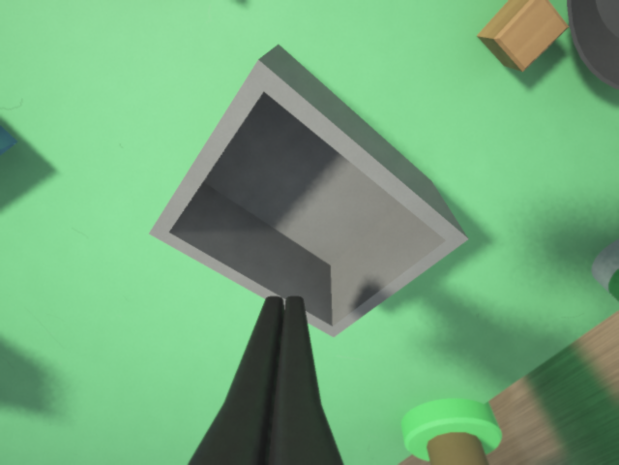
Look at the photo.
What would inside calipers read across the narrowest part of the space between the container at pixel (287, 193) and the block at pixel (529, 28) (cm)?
5.6
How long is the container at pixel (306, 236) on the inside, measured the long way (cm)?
9.1
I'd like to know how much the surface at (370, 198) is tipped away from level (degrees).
0
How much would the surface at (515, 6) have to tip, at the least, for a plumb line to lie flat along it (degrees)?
0
